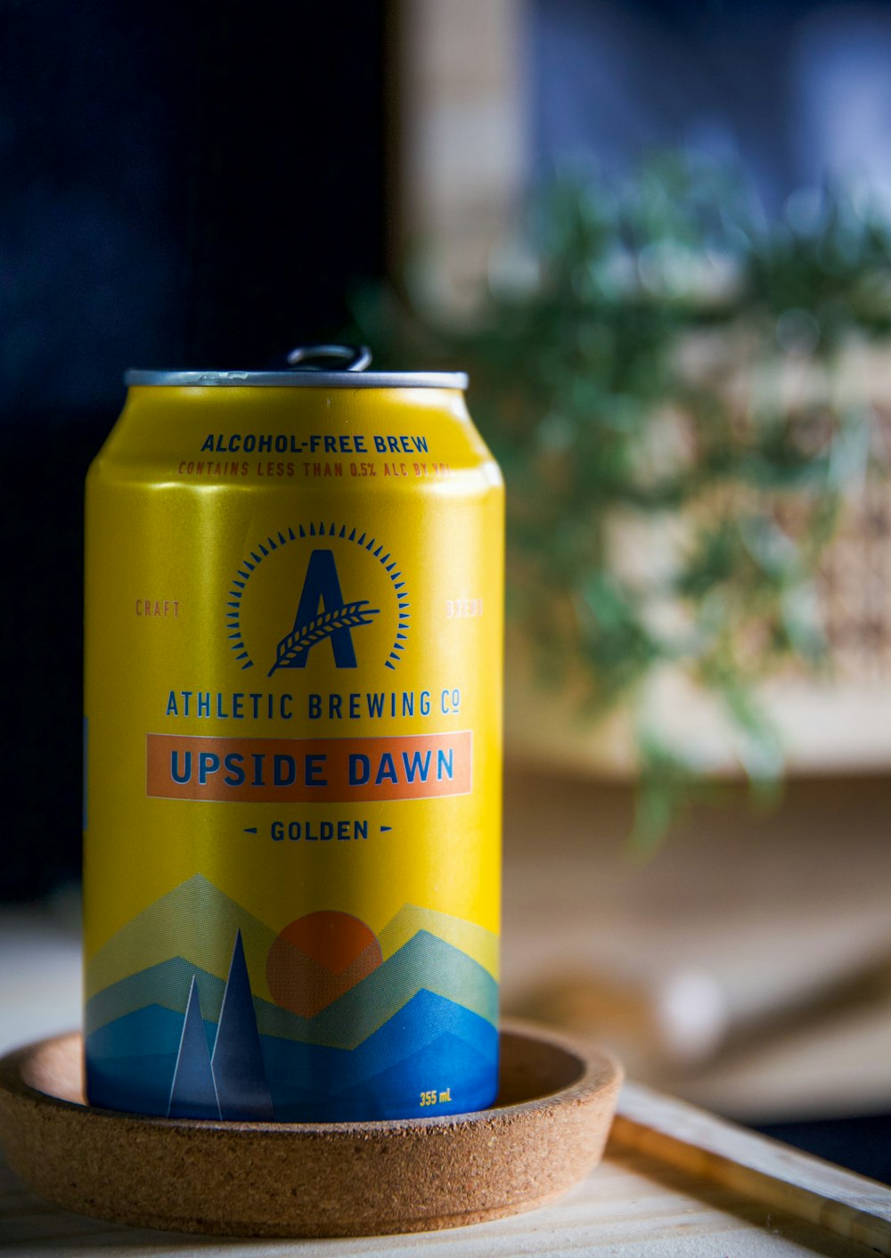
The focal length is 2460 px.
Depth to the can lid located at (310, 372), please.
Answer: 38.7 cm from the camera.
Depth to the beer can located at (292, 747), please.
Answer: 37.9 cm from the camera.
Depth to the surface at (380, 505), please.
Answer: 38.2 cm from the camera.
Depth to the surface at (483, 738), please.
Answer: 39.9 cm from the camera.
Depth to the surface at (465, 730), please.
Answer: 39.4 cm from the camera.
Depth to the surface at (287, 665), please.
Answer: 37.9 cm from the camera.
